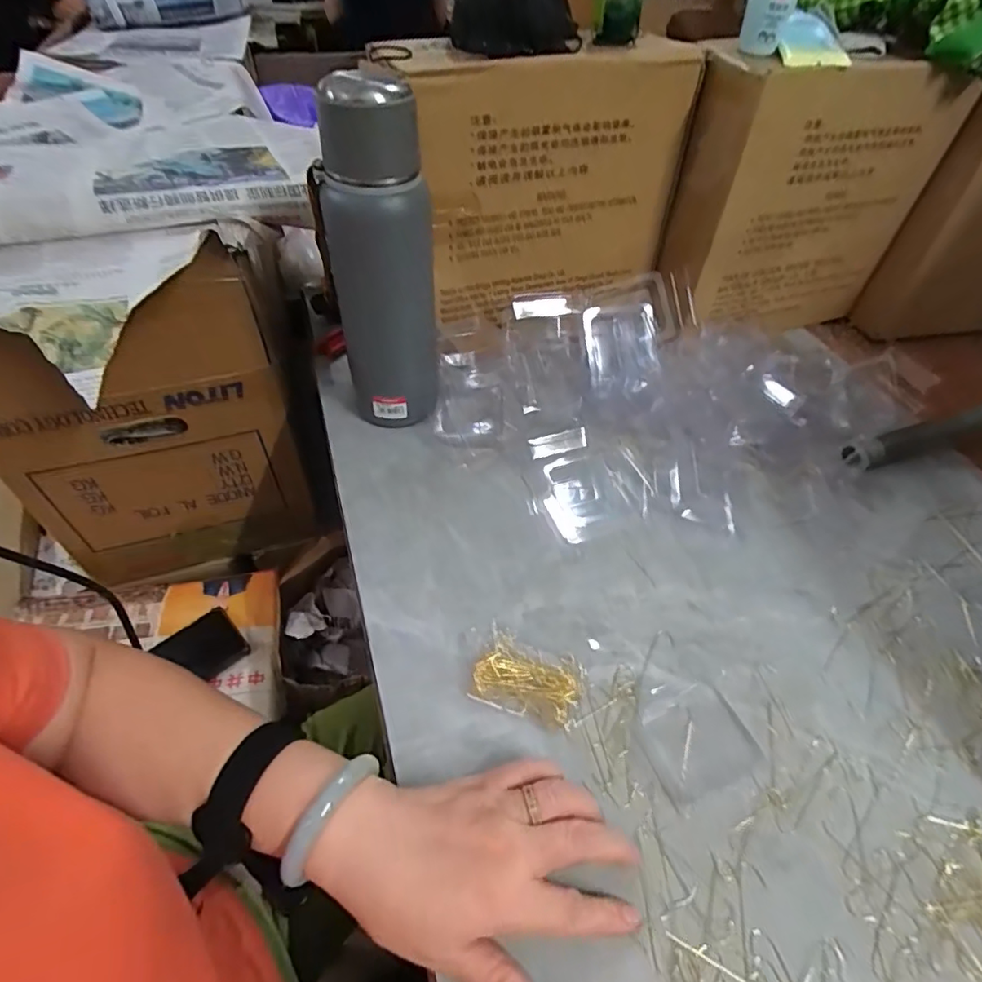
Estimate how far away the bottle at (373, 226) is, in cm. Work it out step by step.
Opposite edges: (352, 70), (404, 427)
Actual size ≈ 30.1 cm
Apparent size = √((404 - 352)² + (427 - 70)²) = 361 px
Focal length ≈ 550 px
Depth = focal length × actual size / apparent size = 550 × 30.1 / 361 = 45.9 cm
